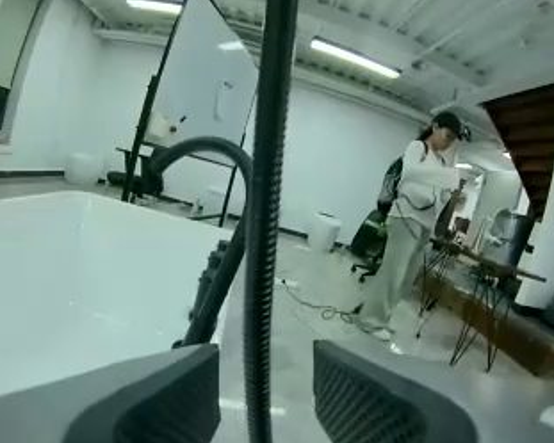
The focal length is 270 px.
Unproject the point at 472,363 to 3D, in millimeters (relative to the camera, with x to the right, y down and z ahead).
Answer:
(1466, 1066, 1637)

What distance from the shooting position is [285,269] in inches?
106.41

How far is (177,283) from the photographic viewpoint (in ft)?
3.40

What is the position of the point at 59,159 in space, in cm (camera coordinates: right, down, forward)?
(-358.6, -102.2, 361.1)

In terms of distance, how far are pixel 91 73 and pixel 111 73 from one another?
1.222 ft

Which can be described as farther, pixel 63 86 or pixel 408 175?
pixel 63 86

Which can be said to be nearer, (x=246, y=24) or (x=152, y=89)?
(x=152, y=89)

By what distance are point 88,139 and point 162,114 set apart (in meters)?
3.89

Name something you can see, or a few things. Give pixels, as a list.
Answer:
- black shower hose [259, 212]

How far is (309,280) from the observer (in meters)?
2.59

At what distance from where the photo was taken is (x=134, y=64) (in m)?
3.75

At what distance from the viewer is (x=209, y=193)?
3821mm

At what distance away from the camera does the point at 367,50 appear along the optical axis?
3.12 metres

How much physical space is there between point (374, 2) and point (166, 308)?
3280 millimetres

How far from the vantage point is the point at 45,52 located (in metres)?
2.55

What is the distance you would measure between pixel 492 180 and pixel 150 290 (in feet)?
20.73

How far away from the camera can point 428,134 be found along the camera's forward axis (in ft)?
5.48

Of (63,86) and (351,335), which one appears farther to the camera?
(63,86)
